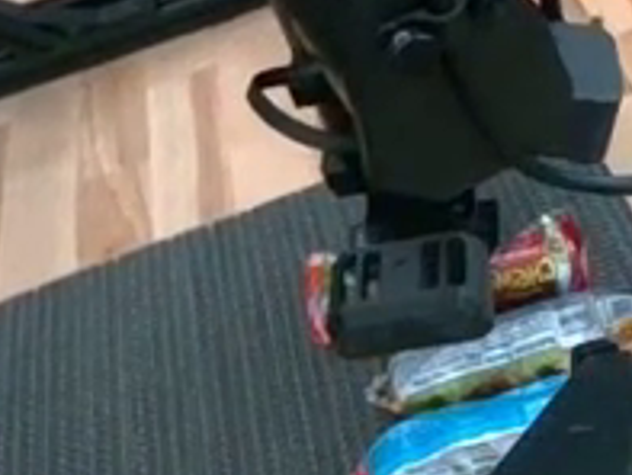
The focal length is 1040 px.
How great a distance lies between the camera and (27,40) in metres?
0.703

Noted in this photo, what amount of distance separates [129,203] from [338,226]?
131 millimetres

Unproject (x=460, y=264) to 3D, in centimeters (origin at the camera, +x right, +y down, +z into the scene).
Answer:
(4.9, 0.9, 35.4)

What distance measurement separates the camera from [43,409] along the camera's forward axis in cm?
52.3

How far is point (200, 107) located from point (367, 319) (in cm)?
32.5

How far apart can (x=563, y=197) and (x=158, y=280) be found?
20.7 cm

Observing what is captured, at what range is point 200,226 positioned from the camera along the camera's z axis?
574 millimetres

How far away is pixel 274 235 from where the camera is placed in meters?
0.549

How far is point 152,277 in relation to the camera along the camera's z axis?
0.559m

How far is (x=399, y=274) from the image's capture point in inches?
14.09

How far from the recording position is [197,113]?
2.117 ft

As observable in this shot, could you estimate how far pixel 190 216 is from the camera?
0.584 metres

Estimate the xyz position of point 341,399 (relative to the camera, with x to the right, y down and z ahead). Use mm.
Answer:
(13, 70, 461)

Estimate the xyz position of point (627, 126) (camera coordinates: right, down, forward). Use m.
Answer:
(0.158, -0.057, 0.516)

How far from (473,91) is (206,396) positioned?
25.9 centimetres

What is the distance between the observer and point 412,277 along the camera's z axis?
0.355m
